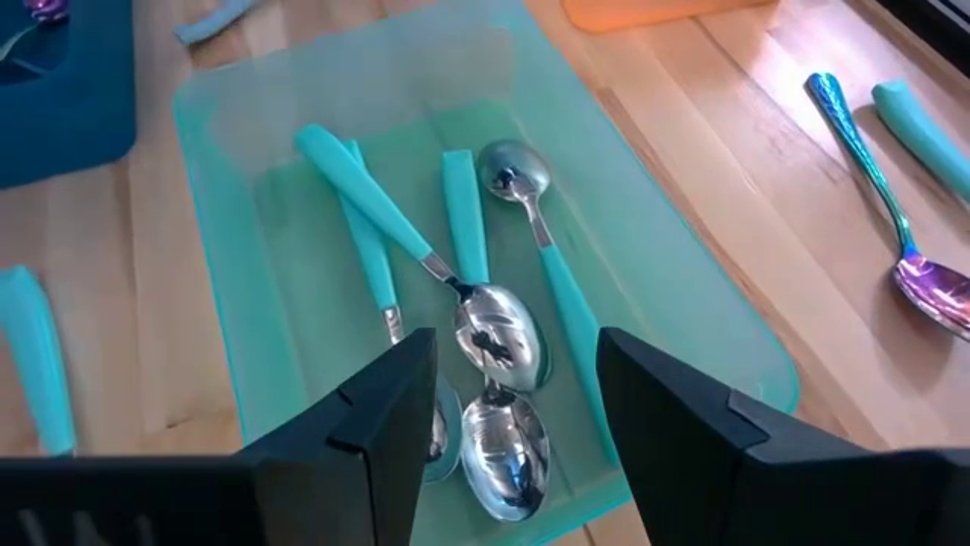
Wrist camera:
You're looking through the wrist camera. How would you move to aim straight at the patterned teal handle located at <823, 84>?
(A) right by 21.4 cm, down by 5.9 cm
(B) right by 21.4 cm, up by 5.9 cm
(C) left by 21.4 cm, down by 5.9 cm
(D) left by 21.4 cm, up by 5.9 cm
(B) right by 21.4 cm, up by 5.9 cm
Give the horizontal offset in the image from the fingertips to the teal-handled utensil located at <904, 116>.
(A) left by 24.7 cm
(B) right by 24.7 cm
(B) right by 24.7 cm
In the wrist camera, up or down from the end effector centerline, how far is the teal-handled utensil located at <904, 116>?
(A) up by 4.1 cm
(B) down by 4.1 cm
(A) up by 4.1 cm
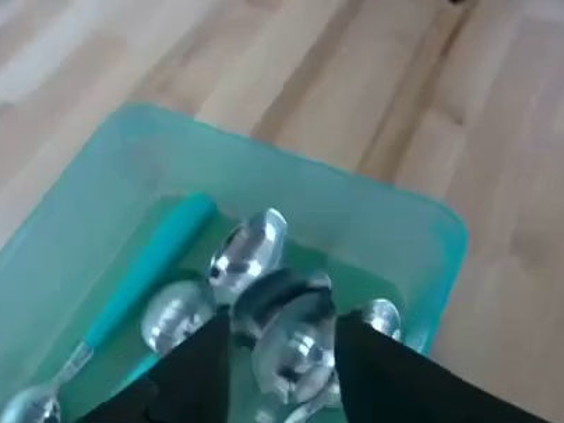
Give the horizontal offset in the image from the fingertips to the teal tray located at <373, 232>.
(A) right by 6.6 cm
(B) left by 6.6 cm
(A) right by 6.6 cm
